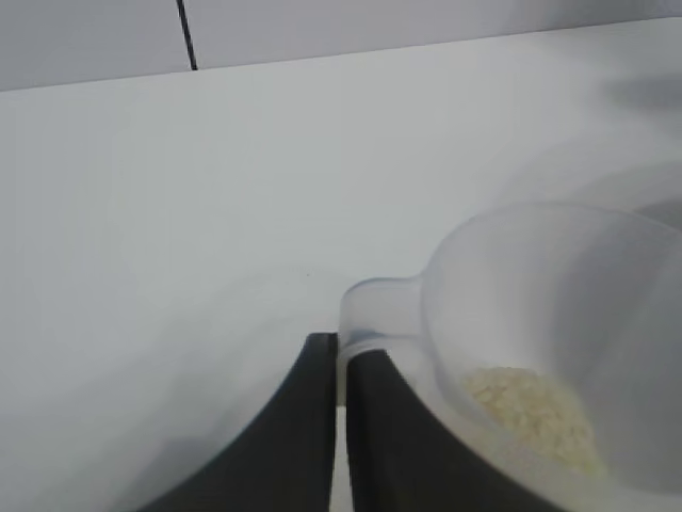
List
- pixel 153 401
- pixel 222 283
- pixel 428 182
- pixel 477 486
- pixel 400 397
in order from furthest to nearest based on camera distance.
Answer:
pixel 428 182 → pixel 222 283 → pixel 153 401 → pixel 400 397 → pixel 477 486

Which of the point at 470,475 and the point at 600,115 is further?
the point at 600,115

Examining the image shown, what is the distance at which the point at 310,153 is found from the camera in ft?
0.981

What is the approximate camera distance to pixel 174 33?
0.342 m

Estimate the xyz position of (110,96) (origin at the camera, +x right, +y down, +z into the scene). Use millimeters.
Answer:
(-145, -89, 340)

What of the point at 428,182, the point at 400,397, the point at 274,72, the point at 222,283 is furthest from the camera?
the point at 274,72

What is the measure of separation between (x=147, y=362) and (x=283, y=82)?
0.210m

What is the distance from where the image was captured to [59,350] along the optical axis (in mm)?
210

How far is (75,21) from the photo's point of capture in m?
0.323

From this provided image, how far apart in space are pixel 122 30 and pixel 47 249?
15.6 centimetres

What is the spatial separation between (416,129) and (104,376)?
8.02 inches

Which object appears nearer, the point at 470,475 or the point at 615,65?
the point at 470,475

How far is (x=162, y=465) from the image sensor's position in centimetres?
18.1

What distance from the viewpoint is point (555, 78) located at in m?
0.356

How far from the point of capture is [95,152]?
29.9 cm

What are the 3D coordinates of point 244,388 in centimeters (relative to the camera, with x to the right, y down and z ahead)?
(-3.7, 5.3, 20.0)

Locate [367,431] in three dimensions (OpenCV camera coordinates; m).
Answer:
(0.003, 0.028, 0.081)

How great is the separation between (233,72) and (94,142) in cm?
10.3

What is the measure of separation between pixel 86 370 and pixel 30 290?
5.2 cm

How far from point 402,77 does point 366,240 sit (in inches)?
6.01

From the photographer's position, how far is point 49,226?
0.844ft

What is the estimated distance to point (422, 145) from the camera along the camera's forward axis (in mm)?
304

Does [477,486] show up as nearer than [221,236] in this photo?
Yes
